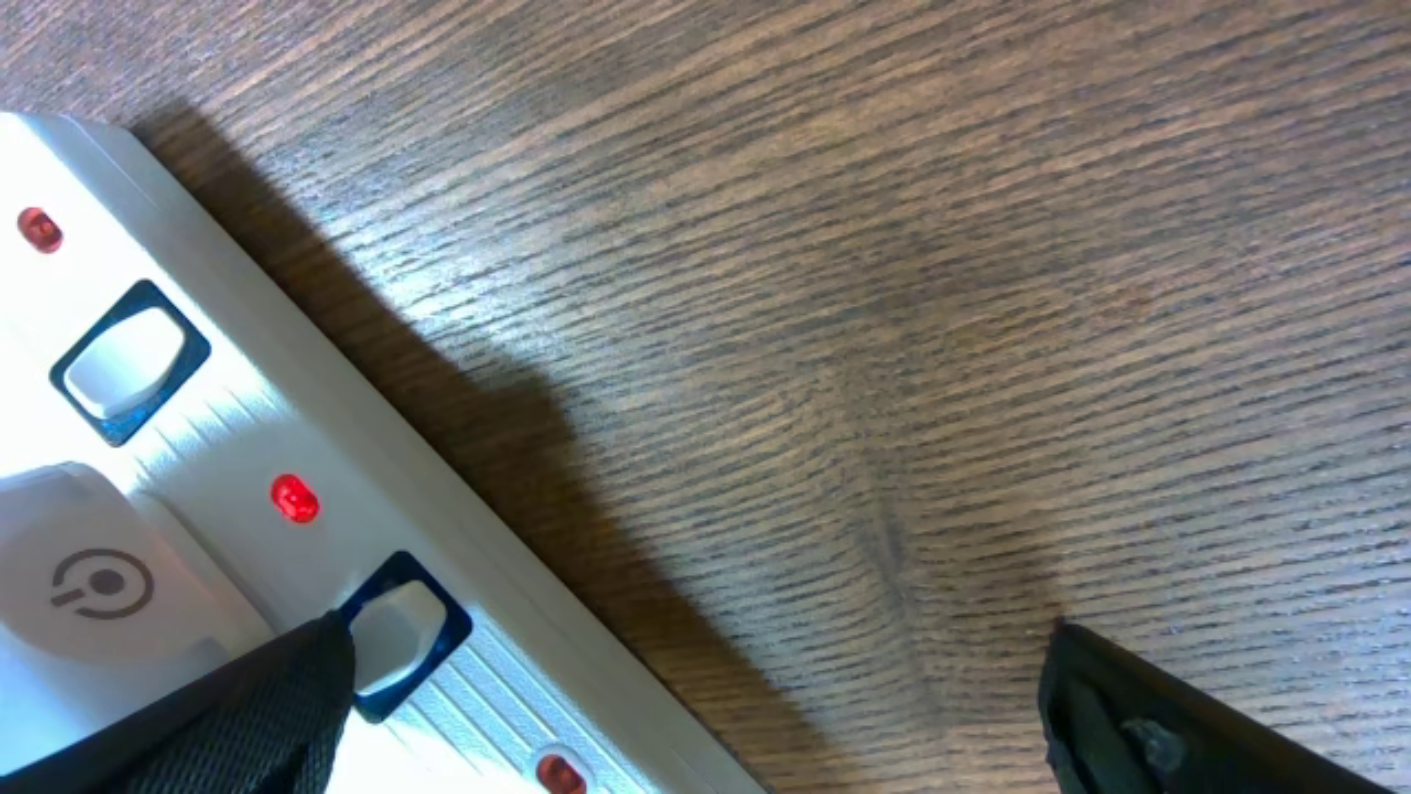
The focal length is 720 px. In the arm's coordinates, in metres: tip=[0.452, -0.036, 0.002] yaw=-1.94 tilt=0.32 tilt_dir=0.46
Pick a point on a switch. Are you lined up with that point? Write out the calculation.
Switch: at (115, 376)
Going straight down, the gripper lands at: (721, 603)
Error right in the picture ≈ -0.092 m
Error up in the picture ≈ 0.034 m
Picture right, in the arm's axes = (cos(yaw), sin(yaw)) = (cos(-1.94), sin(-1.94)) = (-0.361, -0.933)
Picture up, in the arm's axes = (-sin(yaw), cos(yaw)) = (0.933, -0.361)
Move = error right × picture right + error up × picture up = -0.092 × (-0.361, -0.933) + 0.034 × (0.933, -0.361) = (0.065, 0.074) m
Goal = tip + move = (0.452, -0.036) + (0.065, 0.074) = (0.517, 0.038) m
Distance to move = √(0.065² + 0.074²) = 0.098 m
Lined up (within 0.02 m)? 0.098 ≥ 0.02, so no
